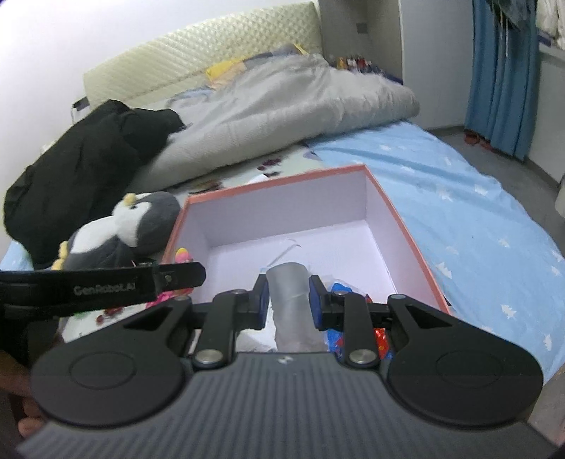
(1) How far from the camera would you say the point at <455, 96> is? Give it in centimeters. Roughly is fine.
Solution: Approx. 159 cm.
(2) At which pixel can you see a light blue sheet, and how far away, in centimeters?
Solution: <477, 219>, 42 cm
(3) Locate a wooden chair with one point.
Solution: Not visible.
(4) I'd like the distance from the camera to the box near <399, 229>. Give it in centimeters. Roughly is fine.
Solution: Approx. 30 cm.
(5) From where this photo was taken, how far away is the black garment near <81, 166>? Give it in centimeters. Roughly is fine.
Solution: Approx. 54 cm.
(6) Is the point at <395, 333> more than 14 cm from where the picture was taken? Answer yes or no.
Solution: No.
